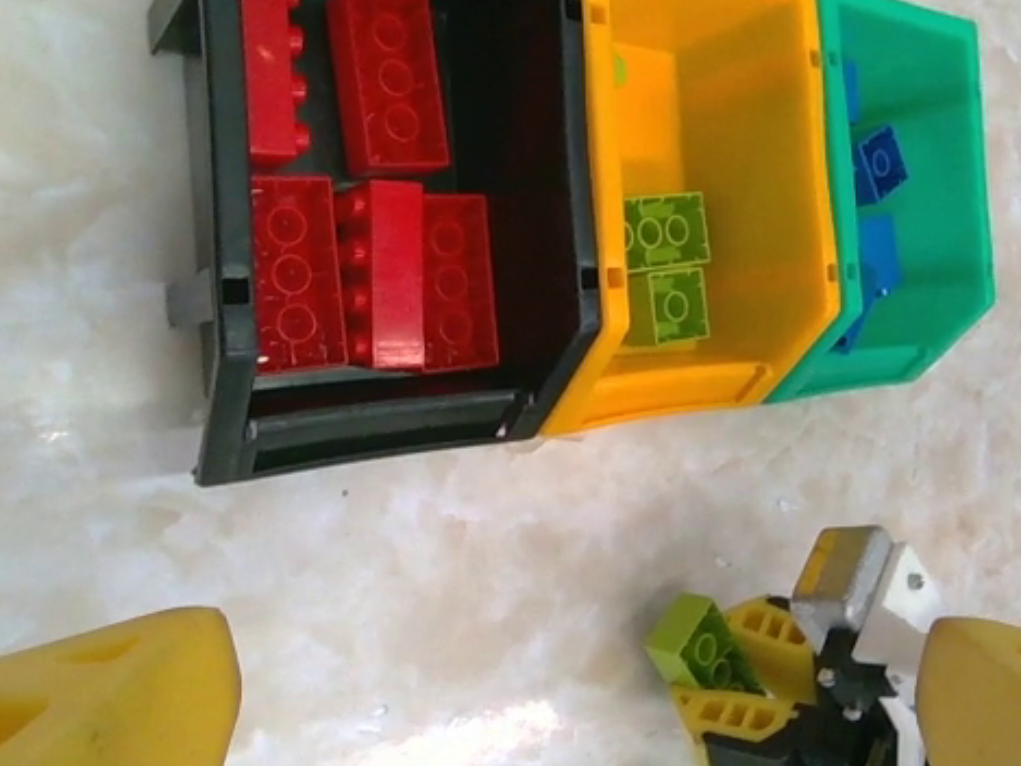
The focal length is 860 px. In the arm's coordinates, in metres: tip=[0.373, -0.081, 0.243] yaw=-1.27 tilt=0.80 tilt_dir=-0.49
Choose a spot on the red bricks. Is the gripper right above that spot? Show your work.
Red bricks: pixel (379, 229)
Going straight down, the gripper lands at: (160, 491)
Error right in the image ≈ 0.057 m
Error up in the image ≈ 0.087 m
Image right, in the arm's axes = (cos(yaw), sin(yaw)) = (cos(-1.27), sin(-1.27)) = (0.296, -0.955)
Image up, in the arm's axes = (-sin(yaw), cos(yaw)) = (0.955, 0.296)
Move = error right * image right + error up * image up = 0.057 * (0.296, -0.955) + 0.087 * (0.955, 0.296) = (0.100, -0.029) m
New position = tip + move = (0.373, -0.081) + (0.100, -0.029) = (0.473, -0.110) m
Distance to move = sqrt(0.100^2 + (-0.029)^2) = 0.104 m
Lined up (within 0.02 m)? 0.104 >= 0.02, so no
